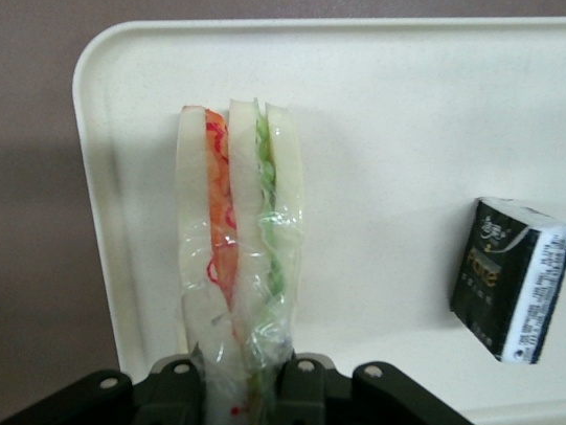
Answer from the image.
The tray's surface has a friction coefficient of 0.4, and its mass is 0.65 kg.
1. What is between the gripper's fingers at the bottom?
A wrapped sandwich
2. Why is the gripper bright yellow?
It isn't; the gripper is black.
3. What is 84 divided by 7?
84 divided by 7 is 12.
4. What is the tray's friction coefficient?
The tray's friction coefficient is 0.4.
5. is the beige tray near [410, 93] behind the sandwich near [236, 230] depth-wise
yes
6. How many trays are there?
There is one tray.
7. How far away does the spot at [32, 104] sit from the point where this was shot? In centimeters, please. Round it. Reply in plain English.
The depth of the spot at [32, 104] is 20 centimetres.
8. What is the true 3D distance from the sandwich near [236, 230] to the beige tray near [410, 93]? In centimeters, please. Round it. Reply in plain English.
Between the sandwich near [236, 230] and the beige tray near [410, 93], the distance is 13 centimetres.
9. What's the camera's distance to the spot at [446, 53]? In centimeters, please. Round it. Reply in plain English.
The image puts the spot at [446, 53] at a depth of 21 centimetres.
